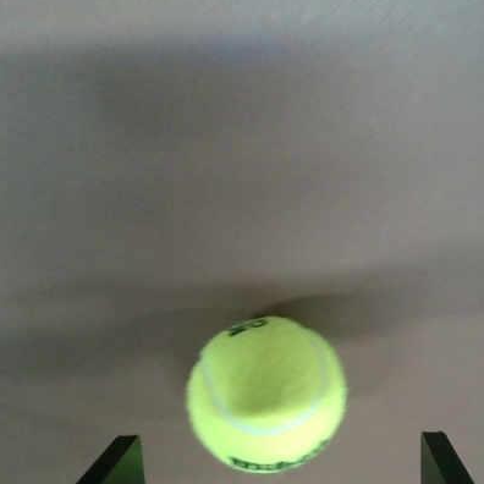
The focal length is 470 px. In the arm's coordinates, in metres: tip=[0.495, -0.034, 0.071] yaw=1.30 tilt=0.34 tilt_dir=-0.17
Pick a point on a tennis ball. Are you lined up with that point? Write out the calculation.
Tennis ball: at (265, 391)
Spot straight below the gripper: (282, 394)
Gap right in the image ~ -0.007 m
Gap up in the image ~ 0.000 m
Image right, in the arm's axes = (cos(yaw), sin(yaw)) = (cos(1.30), sin(1.30)) = (0.267, 0.964)
Image up, in the arm's axes = (-sin(yaw), cos(yaw)) = (-0.964, 0.267)
Move = gap right * image right + gap up * image up = -0.007 * (0.267, 0.964) + 0.000 * (-0.964, 0.267) = (-0.002, -0.007) m
New position = tip + move = (0.495, -0.034) + (-0.002, -0.007) = (0.493, -0.041) m
Distance to move = sqrt((-0.002)**2 + (-0.007)**2) = 0.007 m
Lined up (within 0.02 m)? 0.007 < 0.02, so yes
